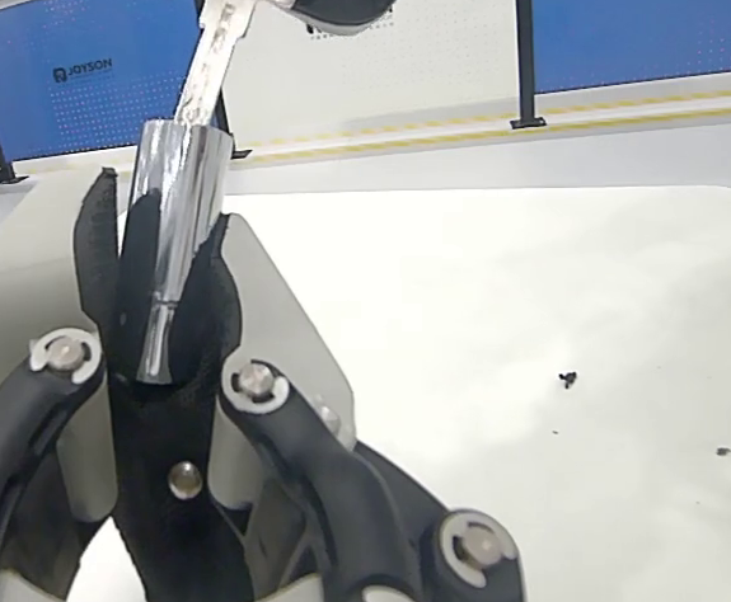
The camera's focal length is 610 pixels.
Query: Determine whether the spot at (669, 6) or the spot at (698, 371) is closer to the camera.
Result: the spot at (698, 371)
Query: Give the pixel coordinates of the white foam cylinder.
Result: not found
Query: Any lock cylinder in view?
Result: yes
